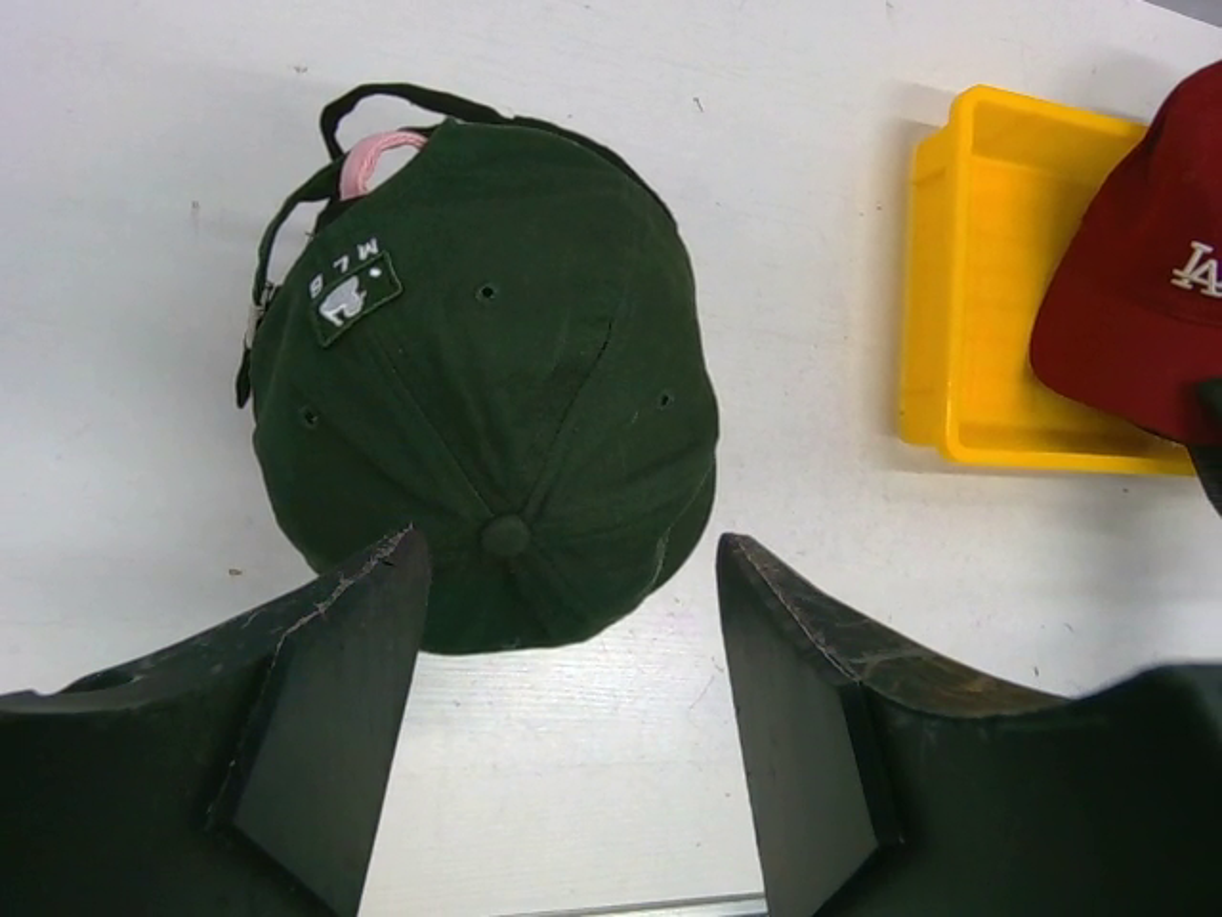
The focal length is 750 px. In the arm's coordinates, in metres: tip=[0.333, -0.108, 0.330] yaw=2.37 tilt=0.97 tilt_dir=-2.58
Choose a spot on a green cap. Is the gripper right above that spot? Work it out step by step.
Green cap: pixel (499, 365)
Going straight down, the gripper lands at: (498, 532)
Offset right in the picture ≈ -0.001 m
Offset up in the picture ≈ 0.048 m
Picture right, in the arm's axes = (cos(yaw), sin(yaw)) = (cos(2.37), sin(2.37)) = (-0.717, 0.697)
Picture up, in the arm's axes = (-sin(yaw), cos(yaw)) = (-0.697, -0.717)
Move = offset right × picture right + offset up × picture up = -0.001 × (-0.717, 0.697) + 0.048 × (-0.697, -0.717) = (-0.033, -0.035) m
Target = tip + move = (0.333, -0.108) + (-0.033, -0.035) = (0.300, -0.143) m
Distance to move = √((-0.033)² + (-0.035)²) = 0.048 m
Lined up (within 0.02 m)? 0.048 ≥ 0.02, so no
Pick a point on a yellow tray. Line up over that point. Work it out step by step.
Yellow tray: pixel (955, 268)
Going straight down, the gripper lands at: (498, 532)
Offset right in the picture ≈ 0.331 m
Offset up in the picture ≈ 0.160 m
Picture right, in the arm's axes = (cos(yaw), sin(yaw)) = (cos(2.37), sin(2.37)) = (-0.717, 0.697)
Picture up, in the arm's axes = (-sin(yaw), cos(yaw)) = (-0.697, -0.717)
Move = offset right × picture right + offset up × picture up = 0.331 × (-0.717, 0.697) + 0.160 × (-0.697, -0.717) = (-0.349, 0.116) m
Target = tip + move = (0.333, -0.108) + (-0.349, 0.116) = (-0.016, 0.008) m
Distance to move = √((-0.349)² + 0.116²) = 0.368 m
Lined up already (within 0.02 m)? 0.368 ≥ 0.02, so no
